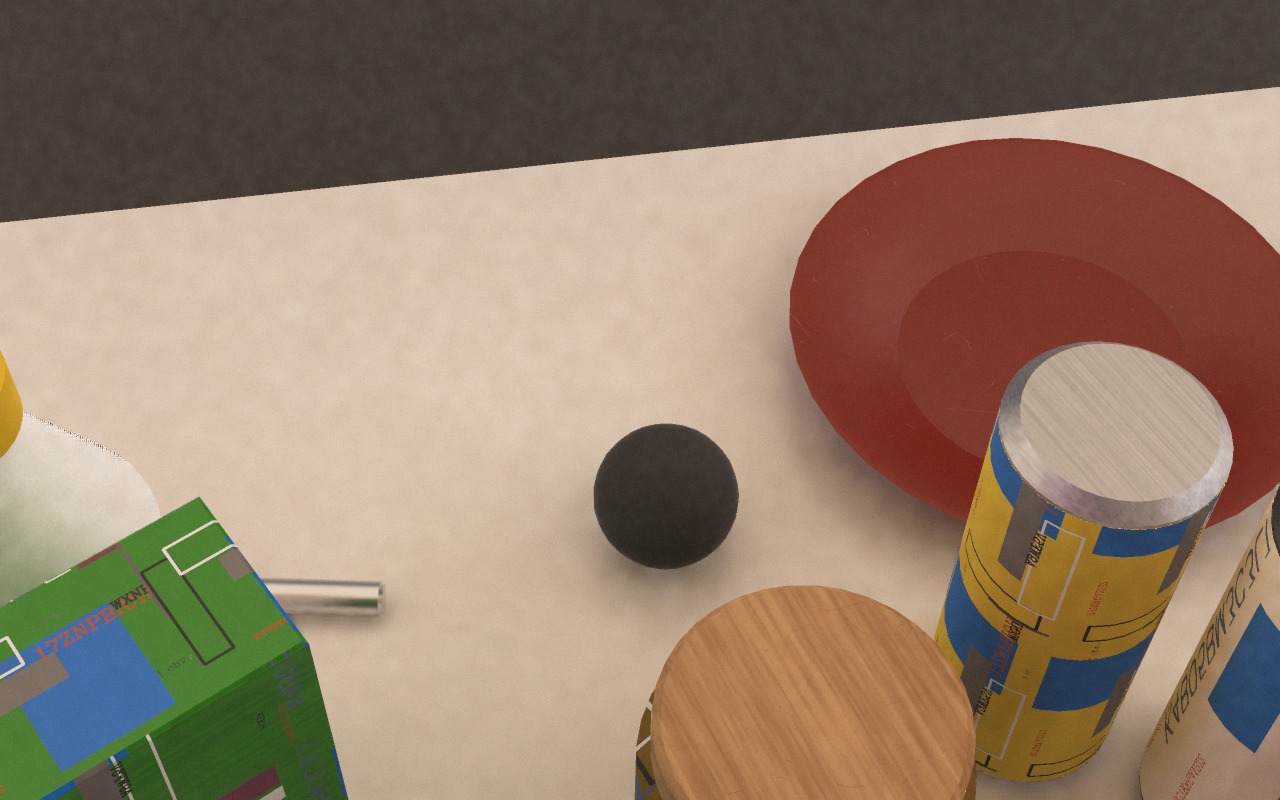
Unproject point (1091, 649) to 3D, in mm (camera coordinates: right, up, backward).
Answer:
(110, -61, -440)

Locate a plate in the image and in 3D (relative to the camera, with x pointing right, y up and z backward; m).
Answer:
(1018, 286), at (0.127, 0.038, -0.609)

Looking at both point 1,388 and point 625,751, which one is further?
point 625,751

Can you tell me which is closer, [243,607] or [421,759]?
[243,607]

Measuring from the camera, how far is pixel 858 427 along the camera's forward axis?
553 millimetres

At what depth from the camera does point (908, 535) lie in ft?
1.808

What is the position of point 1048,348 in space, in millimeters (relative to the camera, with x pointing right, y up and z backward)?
(134, 17, -592)

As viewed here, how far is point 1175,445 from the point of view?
0.406 m

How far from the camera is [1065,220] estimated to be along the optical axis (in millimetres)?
620

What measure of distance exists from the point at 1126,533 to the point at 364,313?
0.290 m

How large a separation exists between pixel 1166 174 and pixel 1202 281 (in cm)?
4.1

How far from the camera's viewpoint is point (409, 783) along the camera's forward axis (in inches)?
19.62

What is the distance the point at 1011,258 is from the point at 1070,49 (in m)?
0.564

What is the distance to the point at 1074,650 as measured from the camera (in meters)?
0.440

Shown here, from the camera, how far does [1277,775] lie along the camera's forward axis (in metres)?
0.435

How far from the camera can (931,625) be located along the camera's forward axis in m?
0.532

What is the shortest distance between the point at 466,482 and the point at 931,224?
0.603ft

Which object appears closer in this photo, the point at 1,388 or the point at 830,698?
the point at 1,388
